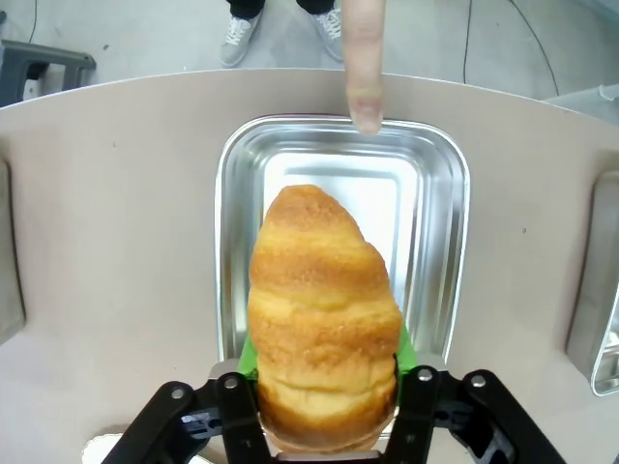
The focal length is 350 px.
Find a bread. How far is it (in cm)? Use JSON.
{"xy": [323, 313], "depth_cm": 10.8}
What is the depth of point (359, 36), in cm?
13.0
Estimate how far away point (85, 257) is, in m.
0.235
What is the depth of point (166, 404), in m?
0.097
